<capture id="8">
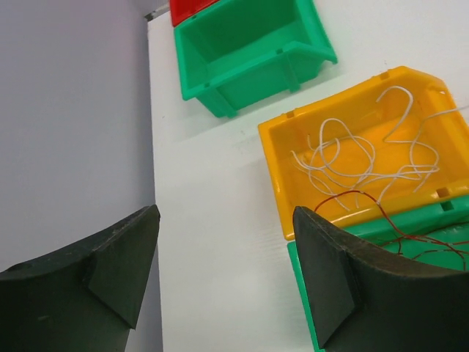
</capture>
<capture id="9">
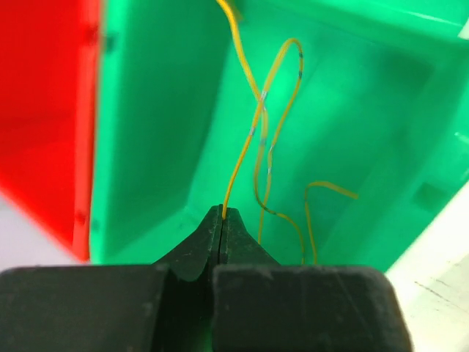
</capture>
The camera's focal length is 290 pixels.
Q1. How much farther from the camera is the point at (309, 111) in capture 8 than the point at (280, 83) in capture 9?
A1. 0.12 m

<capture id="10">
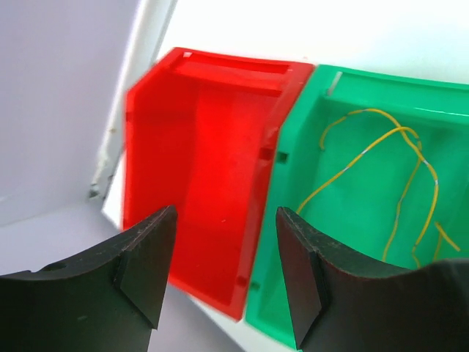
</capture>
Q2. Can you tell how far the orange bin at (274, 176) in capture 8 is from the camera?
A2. 0.27 m

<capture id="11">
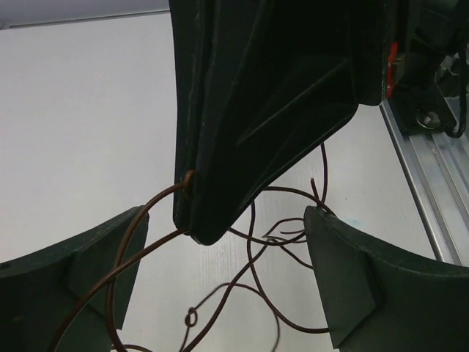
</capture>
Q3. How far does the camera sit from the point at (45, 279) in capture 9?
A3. 0.03 m

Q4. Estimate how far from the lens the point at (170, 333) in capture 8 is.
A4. 0.35 m

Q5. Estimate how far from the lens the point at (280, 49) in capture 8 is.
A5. 0.30 m

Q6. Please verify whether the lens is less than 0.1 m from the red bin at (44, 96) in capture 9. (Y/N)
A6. N

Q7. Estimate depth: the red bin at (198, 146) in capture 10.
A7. 0.27 m

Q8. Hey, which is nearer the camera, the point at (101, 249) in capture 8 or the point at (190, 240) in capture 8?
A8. the point at (101, 249) in capture 8

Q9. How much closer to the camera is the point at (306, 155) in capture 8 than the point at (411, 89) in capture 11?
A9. 0.08 m

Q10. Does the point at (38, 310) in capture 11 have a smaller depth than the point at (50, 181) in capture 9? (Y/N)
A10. Y

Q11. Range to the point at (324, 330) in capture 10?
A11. 0.07 m

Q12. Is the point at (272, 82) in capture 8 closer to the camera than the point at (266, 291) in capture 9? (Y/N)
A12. N

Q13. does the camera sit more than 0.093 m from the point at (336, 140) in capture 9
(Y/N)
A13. Y

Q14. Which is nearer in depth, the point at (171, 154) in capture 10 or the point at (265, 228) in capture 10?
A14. the point at (265, 228) in capture 10

